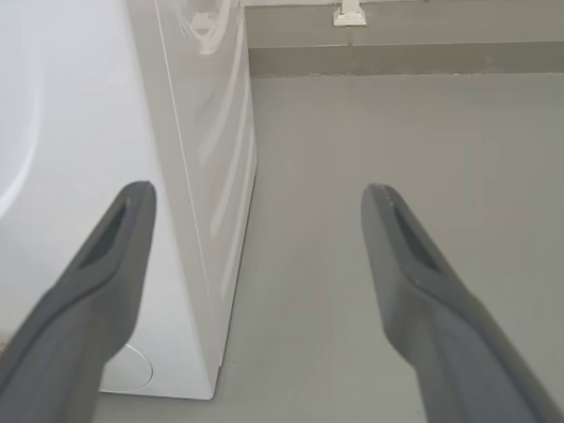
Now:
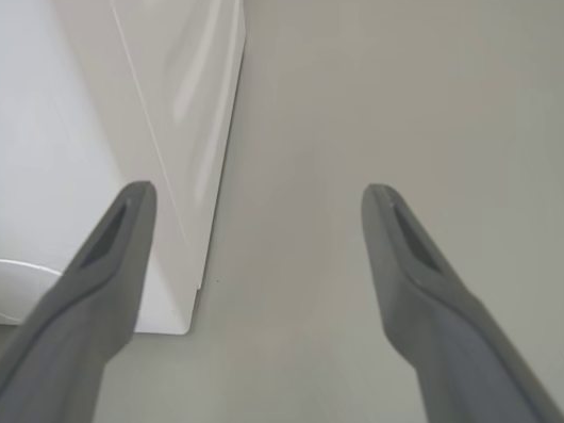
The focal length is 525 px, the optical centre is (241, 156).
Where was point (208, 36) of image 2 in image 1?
[232, 172]
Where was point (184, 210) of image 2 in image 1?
[214, 301]
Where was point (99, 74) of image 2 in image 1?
[176, 210]
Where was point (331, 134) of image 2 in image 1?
[325, 246]
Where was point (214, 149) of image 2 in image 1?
[234, 256]
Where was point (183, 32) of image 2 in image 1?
[217, 174]
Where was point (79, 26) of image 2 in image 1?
[169, 184]
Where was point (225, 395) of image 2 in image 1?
out of view
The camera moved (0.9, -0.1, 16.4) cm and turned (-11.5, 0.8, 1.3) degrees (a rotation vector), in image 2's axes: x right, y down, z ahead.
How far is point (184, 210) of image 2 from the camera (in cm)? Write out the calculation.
Match in image 1: (214, 301)
Lens distortion: small
Without the rotation = (214, 301) rotated by (11.5, -0.8, -1.3) degrees = (210, 193)
Parallax in x = 210 − 184 = 26 px
Pixels from centre = 210 − 241 = -31 px
Depth = (focal length × move right − pixels from centre × move ahead) / parallax = (525 × 0.9 − (-31) × 16.4) / 26 = (472.5 − (-508.4)) / 26 = 980.9 / 26 = 37.7 cm
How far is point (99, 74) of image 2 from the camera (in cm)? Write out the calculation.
Match in image 1: (176, 210)
Lens distortion: small
Without the rotation = (176, 210) rotated by (11.5, -0.8, -1.3) degrees = (169, 106)
Parallax in x = 169 − 99 = 70 px
Pixels from centre = 169 − 241 = -72 px
Depth = (focal length × move right − pixels from centre × move ahead) / parallax = (525 × 0.9 − (-72) × 16.4) / 70 = (472.5 − (-1180.8)) / 70 = 1653.3 / 70 = 23.6 cm
